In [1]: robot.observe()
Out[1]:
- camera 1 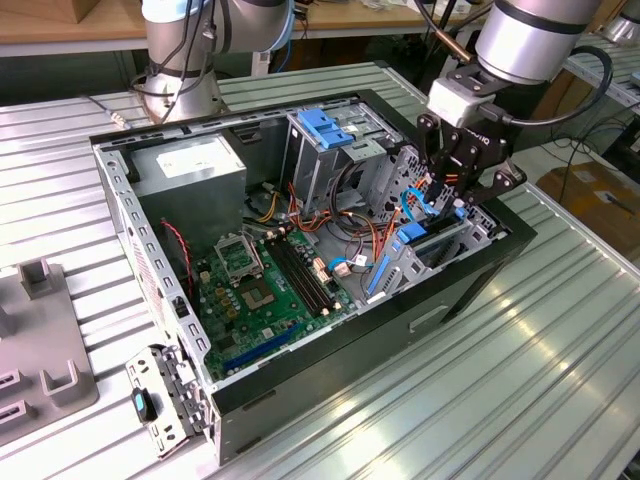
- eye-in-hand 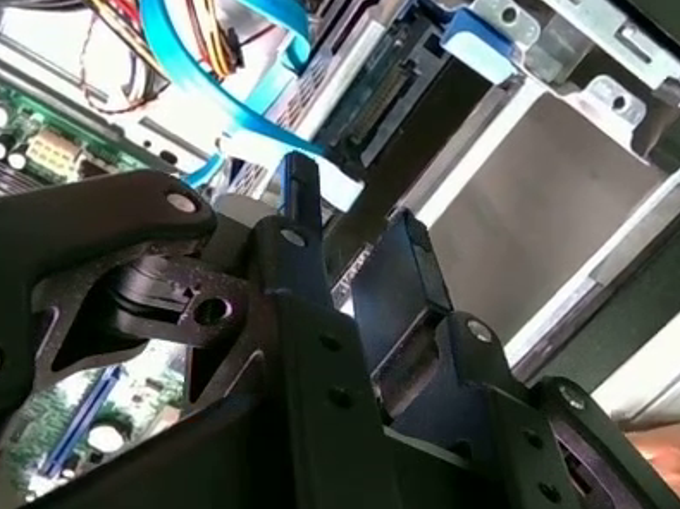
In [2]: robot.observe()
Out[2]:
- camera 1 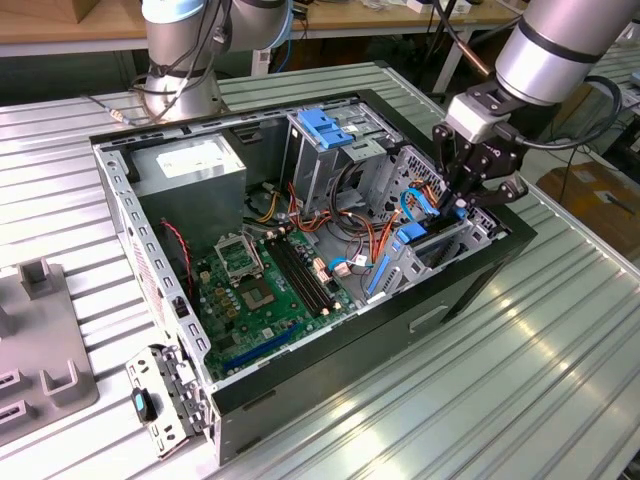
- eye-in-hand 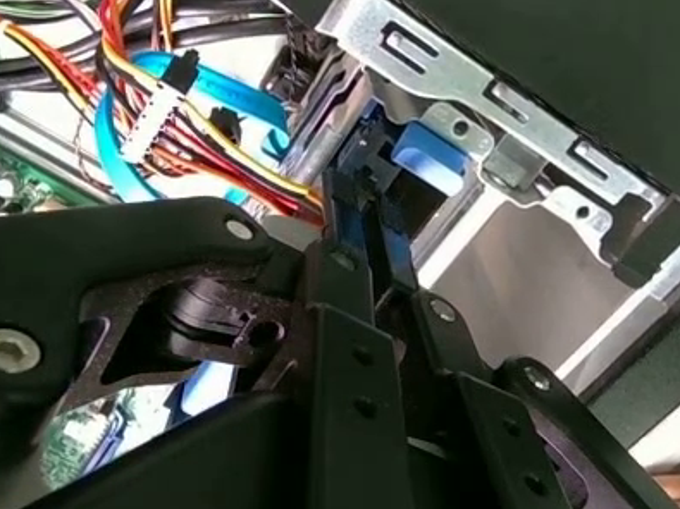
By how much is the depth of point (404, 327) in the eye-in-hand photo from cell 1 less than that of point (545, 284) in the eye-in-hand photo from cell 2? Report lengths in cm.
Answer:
9.5 cm
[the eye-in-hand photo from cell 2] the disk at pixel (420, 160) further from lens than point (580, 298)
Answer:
No
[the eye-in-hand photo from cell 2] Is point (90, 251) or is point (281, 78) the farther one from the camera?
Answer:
Point (281, 78)
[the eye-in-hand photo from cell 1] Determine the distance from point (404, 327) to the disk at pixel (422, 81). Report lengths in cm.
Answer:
Approx. 6.6 cm
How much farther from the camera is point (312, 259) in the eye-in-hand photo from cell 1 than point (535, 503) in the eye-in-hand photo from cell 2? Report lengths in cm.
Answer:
3.0 cm
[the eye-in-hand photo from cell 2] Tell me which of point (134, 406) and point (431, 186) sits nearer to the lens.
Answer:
Point (431, 186)
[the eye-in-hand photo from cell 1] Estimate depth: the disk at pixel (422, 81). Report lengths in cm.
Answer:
Approx. 16.5 cm
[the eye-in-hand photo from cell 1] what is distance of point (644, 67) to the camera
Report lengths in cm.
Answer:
Approx. 15.2 cm
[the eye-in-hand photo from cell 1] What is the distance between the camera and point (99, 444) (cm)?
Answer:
Approx. 38.1 cm
